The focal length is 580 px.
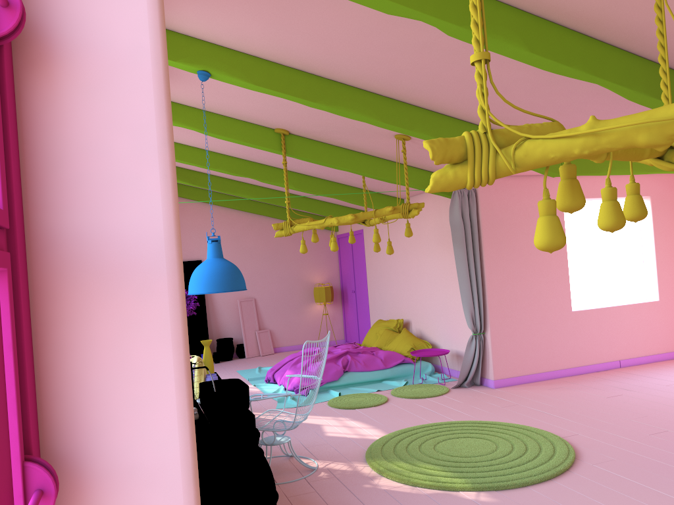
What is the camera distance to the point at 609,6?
3708 mm

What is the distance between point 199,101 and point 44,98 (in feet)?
21.2

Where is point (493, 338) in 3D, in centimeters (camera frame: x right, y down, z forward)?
(216, 110, 805)

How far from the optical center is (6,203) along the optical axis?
700 mm

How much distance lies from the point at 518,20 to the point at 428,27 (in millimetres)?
707

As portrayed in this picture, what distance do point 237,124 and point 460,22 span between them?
4131 millimetres

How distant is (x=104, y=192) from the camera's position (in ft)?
2.64

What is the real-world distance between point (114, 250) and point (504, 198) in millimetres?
7892

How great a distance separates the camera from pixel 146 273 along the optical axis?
82 cm

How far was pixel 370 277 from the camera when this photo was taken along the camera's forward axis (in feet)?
39.2

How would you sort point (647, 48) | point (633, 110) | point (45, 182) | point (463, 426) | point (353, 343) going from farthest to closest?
point (353, 343) → point (463, 426) → point (633, 110) → point (647, 48) → point (45, 182)

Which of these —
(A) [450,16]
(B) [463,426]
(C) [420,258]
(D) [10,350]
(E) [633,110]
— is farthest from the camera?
(C) [420,258]

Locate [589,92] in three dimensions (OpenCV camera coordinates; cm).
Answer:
(214, -141, 494)

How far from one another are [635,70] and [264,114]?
412 cm

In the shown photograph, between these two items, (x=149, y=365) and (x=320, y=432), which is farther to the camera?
(x=320, y=432)

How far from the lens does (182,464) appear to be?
2.71 ft

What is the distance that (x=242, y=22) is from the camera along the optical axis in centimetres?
476

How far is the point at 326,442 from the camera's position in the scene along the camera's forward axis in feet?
20.2

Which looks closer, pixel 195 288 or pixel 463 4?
pixel 463 4

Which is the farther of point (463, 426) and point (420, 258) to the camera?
point (420, 258)

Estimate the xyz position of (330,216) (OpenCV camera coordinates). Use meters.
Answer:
(-0.08, -0.52, 7.09)

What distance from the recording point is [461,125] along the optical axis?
19.9 ft

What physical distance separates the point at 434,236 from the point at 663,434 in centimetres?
455
